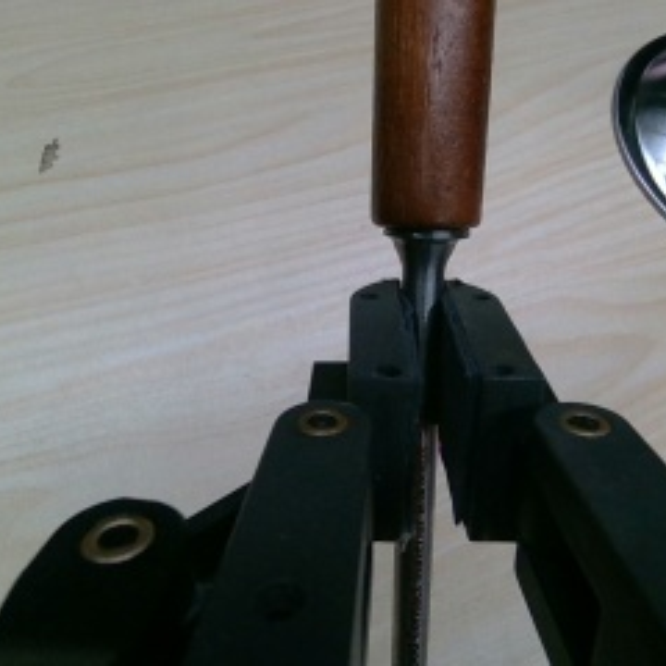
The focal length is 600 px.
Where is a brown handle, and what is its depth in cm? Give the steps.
Location: (434, 34)
Opposite edges: (377, 113), (488, 116)
Apparent span = √((488 - 377)² + (116 - 113)²) = 111 px
True span ≈ 1.8 cm
Depth = focal length · true span / apparent span = 600 · 1.8 / 111 = 9.7 cm
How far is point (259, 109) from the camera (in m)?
0.246
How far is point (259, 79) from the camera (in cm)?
25.2
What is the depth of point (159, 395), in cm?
19.5
